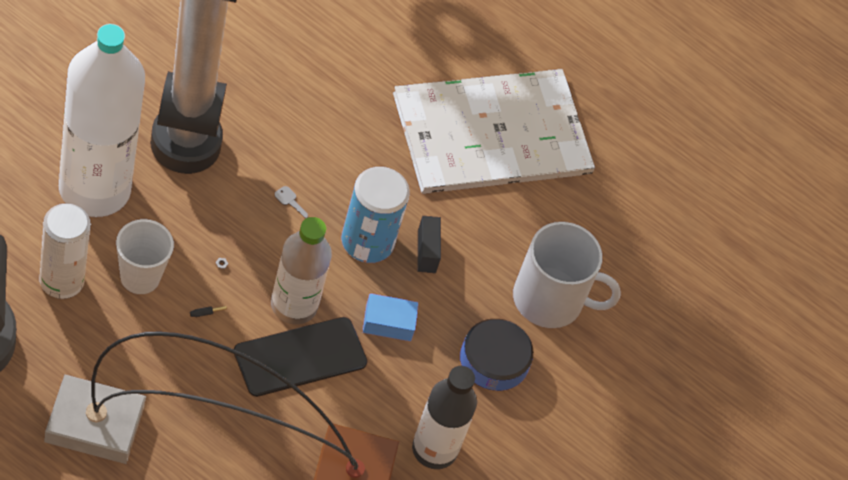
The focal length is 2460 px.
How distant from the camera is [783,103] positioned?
3263 millimetres

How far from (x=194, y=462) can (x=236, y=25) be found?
635 mm

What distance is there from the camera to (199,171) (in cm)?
304.1

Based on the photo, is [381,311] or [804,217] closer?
[381,311]

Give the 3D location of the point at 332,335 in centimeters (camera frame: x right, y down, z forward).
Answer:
(-11.0, 11.4, 294.6)

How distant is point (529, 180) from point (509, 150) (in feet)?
0.151

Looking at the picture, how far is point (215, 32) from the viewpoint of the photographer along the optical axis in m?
2.718

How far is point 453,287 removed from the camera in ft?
9.912

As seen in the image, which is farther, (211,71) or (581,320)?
(581,320)

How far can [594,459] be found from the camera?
292.7 cm

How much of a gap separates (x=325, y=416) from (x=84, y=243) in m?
0.346

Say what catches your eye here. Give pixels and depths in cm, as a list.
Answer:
- bottle (446, 419): 278.1 cm

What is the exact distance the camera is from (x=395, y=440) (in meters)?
2.827

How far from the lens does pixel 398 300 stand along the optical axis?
296.6 cm

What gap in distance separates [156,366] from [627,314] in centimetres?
58.9

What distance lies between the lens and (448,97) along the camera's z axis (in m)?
3.157

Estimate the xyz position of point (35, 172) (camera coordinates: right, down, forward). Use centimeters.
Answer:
(-47.5, -8.3, 300.6)

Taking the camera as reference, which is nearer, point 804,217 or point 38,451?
point 38,451
